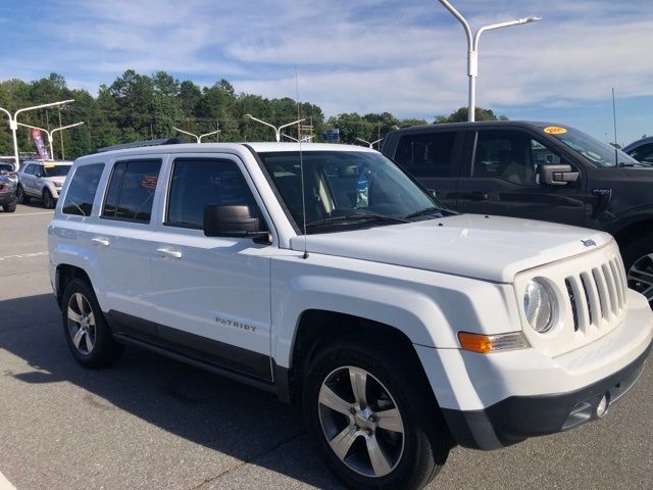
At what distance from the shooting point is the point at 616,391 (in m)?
3.09

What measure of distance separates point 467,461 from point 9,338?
491cm

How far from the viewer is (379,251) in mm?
3105

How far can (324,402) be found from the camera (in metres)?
3.28

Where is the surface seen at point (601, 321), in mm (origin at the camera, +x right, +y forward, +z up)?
(1396, 3113, -386)

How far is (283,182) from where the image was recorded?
12.5 feet

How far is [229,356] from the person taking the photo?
383 centimetres

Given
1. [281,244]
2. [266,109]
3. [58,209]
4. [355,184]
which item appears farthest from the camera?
[266,109]

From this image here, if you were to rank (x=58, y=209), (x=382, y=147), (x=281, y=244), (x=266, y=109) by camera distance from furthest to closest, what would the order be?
(x=266, y=109)
(x=382, y=147)
(x=58, y=209)
(x=281, y=244)

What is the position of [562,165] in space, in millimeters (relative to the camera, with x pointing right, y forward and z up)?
(2244, 5824, 751)

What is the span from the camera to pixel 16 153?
4091 cm

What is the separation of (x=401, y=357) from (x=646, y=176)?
4036 millimetres

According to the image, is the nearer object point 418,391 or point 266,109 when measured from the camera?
point 418,391

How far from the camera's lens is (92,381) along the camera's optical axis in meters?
5.00

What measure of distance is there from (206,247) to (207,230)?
1.41 ft

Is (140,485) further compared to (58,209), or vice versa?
(58,209)

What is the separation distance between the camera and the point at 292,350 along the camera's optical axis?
11.2ft

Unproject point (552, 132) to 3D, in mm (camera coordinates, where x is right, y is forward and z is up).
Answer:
(2321, 6297, 1158)

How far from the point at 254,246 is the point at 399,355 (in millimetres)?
1140

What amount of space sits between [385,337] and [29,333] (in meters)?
4.78

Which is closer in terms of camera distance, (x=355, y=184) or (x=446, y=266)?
(x=446, y=266)

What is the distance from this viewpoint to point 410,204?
4.29 m

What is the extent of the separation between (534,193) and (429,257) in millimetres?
3704
